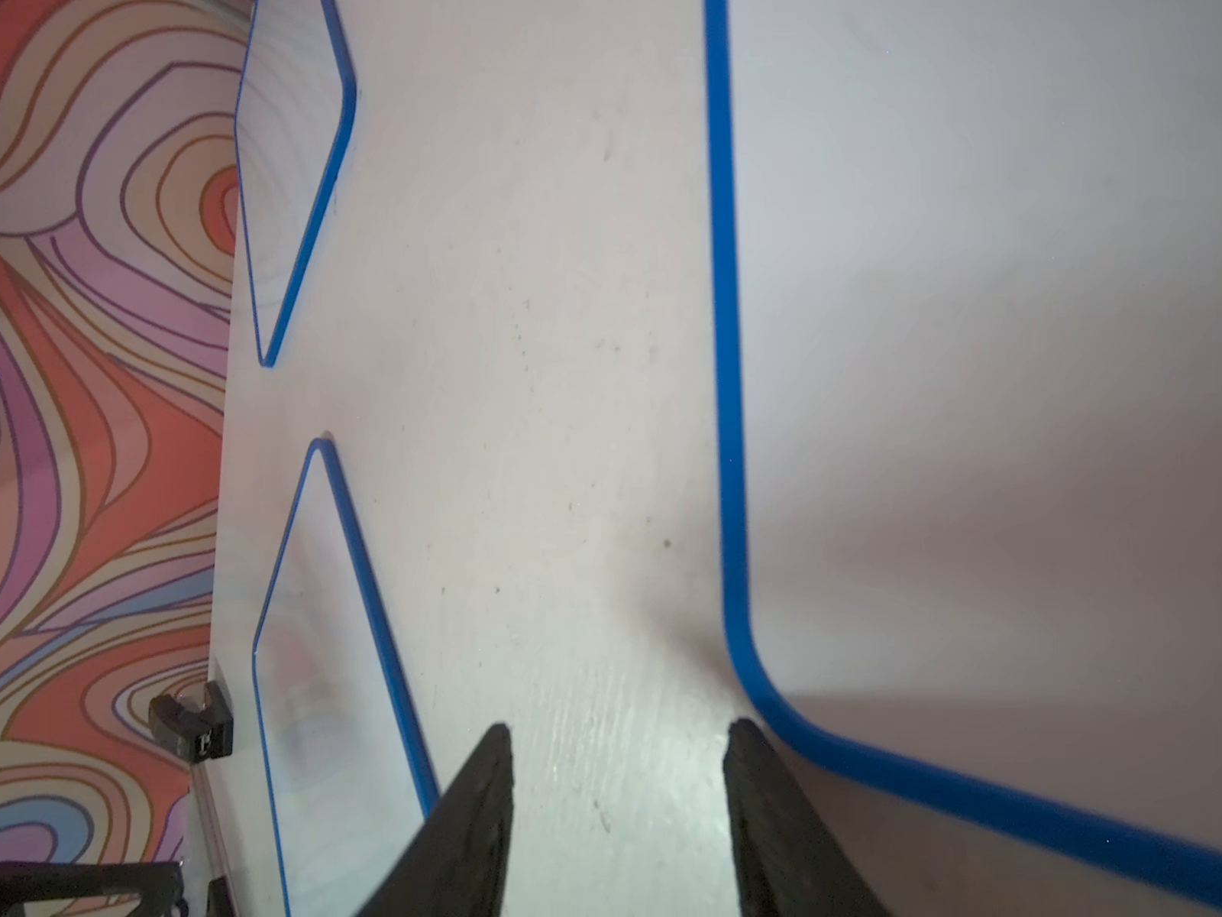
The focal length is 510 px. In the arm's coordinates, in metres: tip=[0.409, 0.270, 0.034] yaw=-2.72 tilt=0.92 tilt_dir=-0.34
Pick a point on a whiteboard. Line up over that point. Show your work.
Whiteboard: pixel (1049, 215)
Going straight down, the gripper lands at: (704, 717)
Error right in the picture ≈ 0.065 m
Error up in the picture ≈ 0.079 m
Picture right, in the arm's axes = (cos(yaw), sin(yaw)) = (cos(-2.72), sin(-2.72)) = (-0.912, -0.409)
Picture up, in the arm's axes = (-sin(yaw), cos(yaw)) = (0.409, -0.912)
Move = error right × picture right + error up × picture up = 0.065 × (-0.912, -0.409) + 0.079 × (0.409, -0.912) = (-0.027, -0.099) m
Goal = tip + move = (0.409, 0.270) + (-0.027, -0.099) = (0.382, 0.171) m
Length of the move = √((-0.027)² + (-0.099)²) = 0.103 m
Already lined up (within 0.02 m)? 0.103 ≥ 0.02, so no
